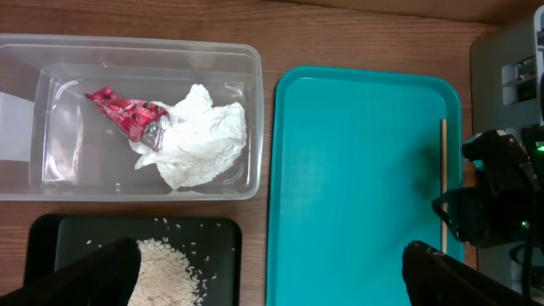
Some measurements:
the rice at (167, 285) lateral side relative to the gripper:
left
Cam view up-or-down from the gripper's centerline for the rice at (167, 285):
down
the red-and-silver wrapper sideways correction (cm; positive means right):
-17.7
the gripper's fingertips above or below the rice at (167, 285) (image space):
above
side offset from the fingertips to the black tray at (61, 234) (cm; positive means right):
-29.8
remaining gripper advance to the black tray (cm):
22.5
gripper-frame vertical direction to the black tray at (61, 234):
down
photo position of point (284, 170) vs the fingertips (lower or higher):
higher
